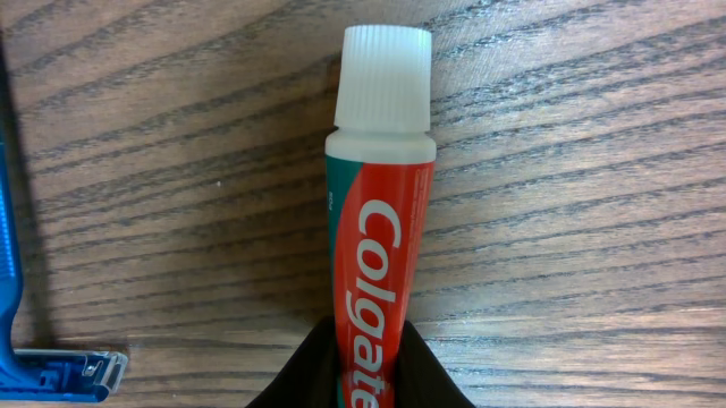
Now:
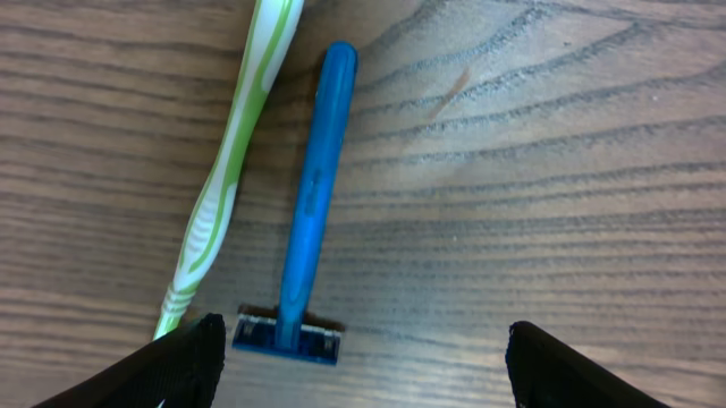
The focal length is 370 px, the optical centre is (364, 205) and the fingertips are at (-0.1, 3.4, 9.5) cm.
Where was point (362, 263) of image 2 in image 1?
[109, 245]
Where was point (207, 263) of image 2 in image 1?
out of view
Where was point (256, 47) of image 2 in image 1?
out of view
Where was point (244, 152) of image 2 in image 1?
out of view
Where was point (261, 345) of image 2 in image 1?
out of view
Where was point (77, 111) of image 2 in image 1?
out of view
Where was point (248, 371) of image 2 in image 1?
out of view
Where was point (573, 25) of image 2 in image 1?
out of view
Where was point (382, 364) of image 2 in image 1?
[193, 389]
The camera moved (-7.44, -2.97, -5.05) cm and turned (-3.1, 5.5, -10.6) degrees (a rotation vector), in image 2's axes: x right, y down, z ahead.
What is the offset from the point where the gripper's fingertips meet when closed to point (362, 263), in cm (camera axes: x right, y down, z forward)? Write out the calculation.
In image 1: (109, 245)
Lens distortion: small
With the camera's turn undone = (109, 245) rotated by (3.1, -5.5, 10.6) degrees = (52, 173)
Parallax in x = 52 − 362 = -310 px
Pixels from centre = 52 − 364 = -312 px
Depth = (focal length × move right − pixels from centre × move ahead) ÷ parallax = (370 × (-7.44) − (-312) × (-5.05)) ÷ (-310) = (-2752.8 − 1575.6) ÷ (-310) = -4328.4 ÷ (-310) = 14.0 cm
Right of the camera = (x − centre x) × depth ÷ focal length = (362 − 364) × 14.0 ÷ 370 = -0.1 cm
Down from the camera = (y − centre y) × depth ÷ focal length = (263 − 205) × 14.0 ÷ 370 = 2.2 cm
Offset = (right, down, depth) − fingertips = (-0.1, 2.2, 14.0) − (-0.1, 3.4, 9.5) = (0.0, -1.2, 4.5) cm
Would the fingertips close on that exact spot? no
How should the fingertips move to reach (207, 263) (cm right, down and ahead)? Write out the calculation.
In image 1: out of view, so can't triangulate
Depth ≈ 12.6 cm
Right of the camera = (x − centre x) × depth ÷ focal length = (207 − 364) × 12.6 ÷ 370 = -5.3 cm
Down from the camera = (y − centre y) × depth ÷ focal length = (263 − 205) × 12.6 ÷ 370 = 2.0 cm
Offset = (right, down, depth) − fingertips = (-5.3, 2.0, 12.6) − (-0.1, 3.4, 9.5) = (-5.2, -1.4, 3.1) cm
Would the fingertips close on that exact spot? no
